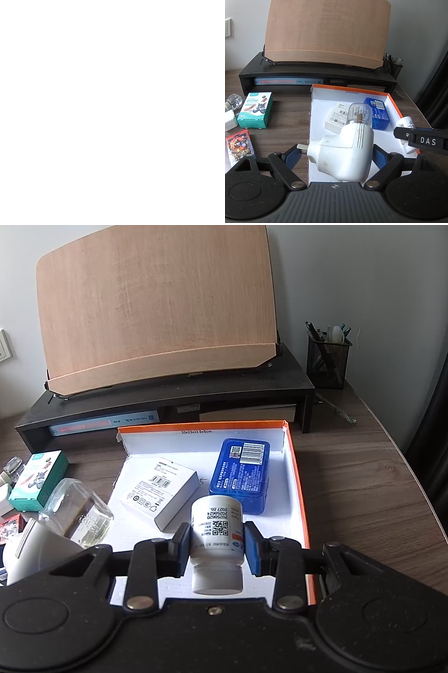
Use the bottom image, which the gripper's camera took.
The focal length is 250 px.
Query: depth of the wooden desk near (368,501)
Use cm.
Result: roughly 27.5 cm
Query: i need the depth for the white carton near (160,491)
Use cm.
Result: roughly 27.6 cm
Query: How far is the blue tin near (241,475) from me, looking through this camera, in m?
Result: roughly 0.276 m
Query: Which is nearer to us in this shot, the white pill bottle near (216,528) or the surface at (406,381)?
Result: the white pill bottle near (216,528)
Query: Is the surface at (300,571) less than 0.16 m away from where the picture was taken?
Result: yes
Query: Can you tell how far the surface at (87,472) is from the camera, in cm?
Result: roughly 35.3 cm
